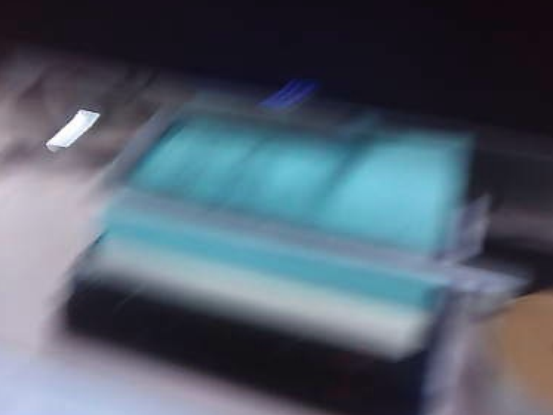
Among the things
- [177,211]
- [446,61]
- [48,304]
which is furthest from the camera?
[48,304]

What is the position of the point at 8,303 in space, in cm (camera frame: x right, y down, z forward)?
(-22.1, 7.9, 55.2)

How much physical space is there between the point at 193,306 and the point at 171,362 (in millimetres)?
47

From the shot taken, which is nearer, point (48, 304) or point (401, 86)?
point (401, 86)

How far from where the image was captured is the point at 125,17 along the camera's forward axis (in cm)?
45.6

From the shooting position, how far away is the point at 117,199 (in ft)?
1.64

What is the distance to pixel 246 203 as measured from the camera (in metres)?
0.50

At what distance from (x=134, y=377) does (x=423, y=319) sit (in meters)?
0.21

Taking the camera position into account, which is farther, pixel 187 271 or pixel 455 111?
pixel 187 271

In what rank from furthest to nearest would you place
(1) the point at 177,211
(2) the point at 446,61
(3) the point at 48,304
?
1. (3) the point at 48,304
2. (1) the point at 177,211
3. (2) the point at 446,61

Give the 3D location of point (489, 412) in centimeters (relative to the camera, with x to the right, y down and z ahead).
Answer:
(15.3, 14.7, 48.9)

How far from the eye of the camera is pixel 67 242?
61.1 cm

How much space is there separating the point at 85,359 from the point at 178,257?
108 mm

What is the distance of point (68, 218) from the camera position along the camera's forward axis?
63.7 centimetres

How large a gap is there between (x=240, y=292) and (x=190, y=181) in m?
0.10

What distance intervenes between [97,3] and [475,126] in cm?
26.4

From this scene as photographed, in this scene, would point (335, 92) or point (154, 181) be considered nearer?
point (335, 92)

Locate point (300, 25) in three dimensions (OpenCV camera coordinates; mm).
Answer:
(15, -114, 422)

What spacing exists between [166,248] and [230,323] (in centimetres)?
7.3

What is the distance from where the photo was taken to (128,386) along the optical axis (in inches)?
19.44

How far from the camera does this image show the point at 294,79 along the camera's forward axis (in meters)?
0.45

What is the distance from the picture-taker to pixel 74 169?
27.38 inches

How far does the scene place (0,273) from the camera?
1.894 feet
